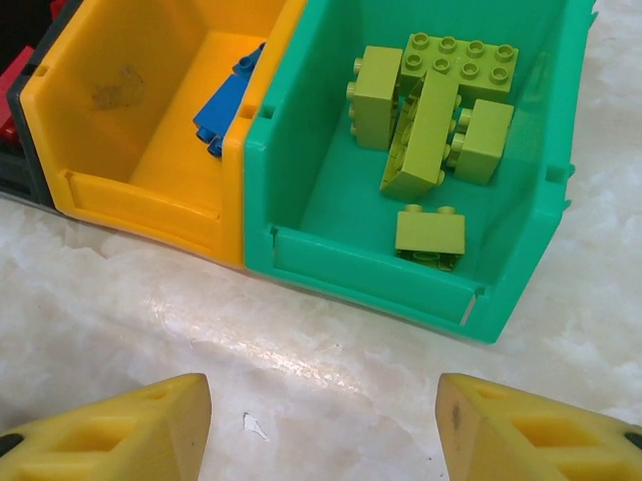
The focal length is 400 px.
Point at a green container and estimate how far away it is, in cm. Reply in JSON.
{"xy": [331, 252], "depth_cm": 17.6}
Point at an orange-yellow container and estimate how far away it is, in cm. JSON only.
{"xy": [131, 191], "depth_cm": 20.3}
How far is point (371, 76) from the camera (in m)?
0.197
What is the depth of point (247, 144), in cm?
16.0
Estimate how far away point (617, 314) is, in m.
0.191
